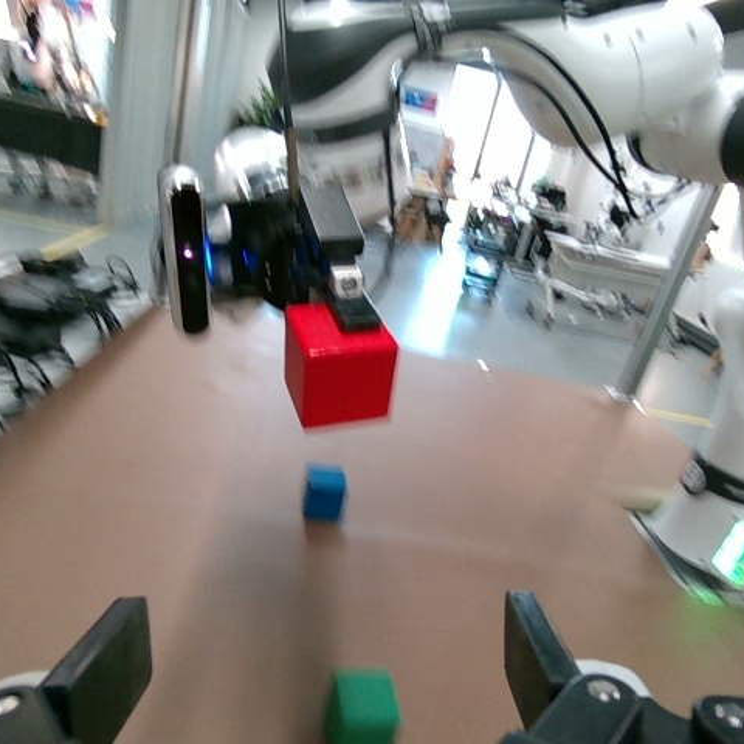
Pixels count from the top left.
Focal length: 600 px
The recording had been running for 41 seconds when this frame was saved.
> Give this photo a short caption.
Robot arms and coloured blocks at a table
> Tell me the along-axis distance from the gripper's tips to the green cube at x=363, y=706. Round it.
30 cm.
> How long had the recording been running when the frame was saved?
It had been running for 41 seconds.
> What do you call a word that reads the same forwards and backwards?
A palindrome
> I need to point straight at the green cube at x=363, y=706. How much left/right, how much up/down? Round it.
Right by 1 cm; down by 23 cm.
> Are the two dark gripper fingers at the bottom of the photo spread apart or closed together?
They are spread apart.
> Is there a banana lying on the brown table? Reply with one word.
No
